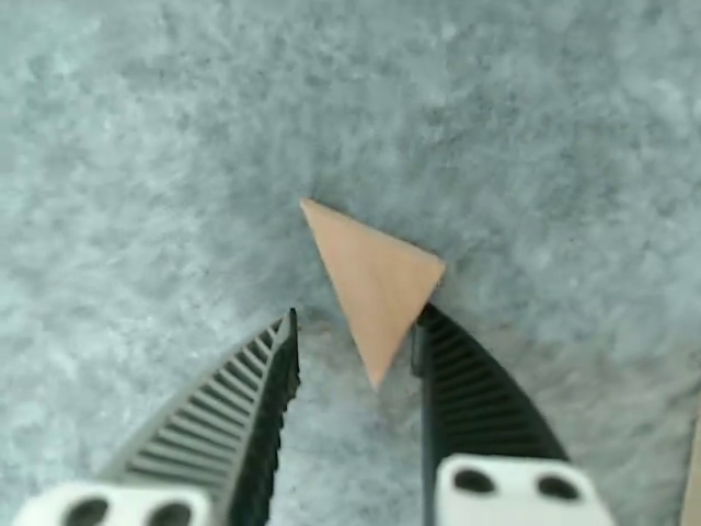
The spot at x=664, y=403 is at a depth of 5.0 inches.
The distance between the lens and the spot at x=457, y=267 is 4.5 inches.
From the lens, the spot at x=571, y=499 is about 2.8 inches away.
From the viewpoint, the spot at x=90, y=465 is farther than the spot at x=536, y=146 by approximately 1.2 inches.
